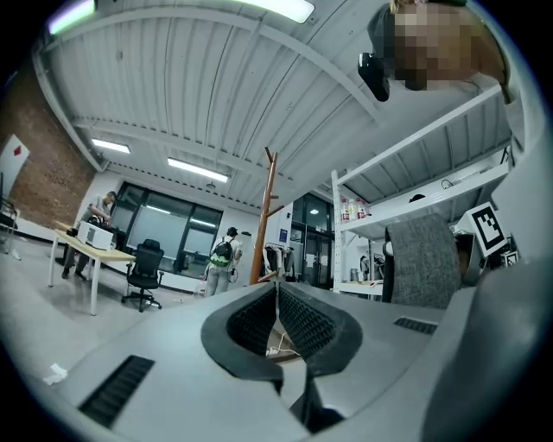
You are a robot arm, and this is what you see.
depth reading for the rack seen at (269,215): 0.57 m.
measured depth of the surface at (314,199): 6.55 m.
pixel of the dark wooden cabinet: Not in this picture.
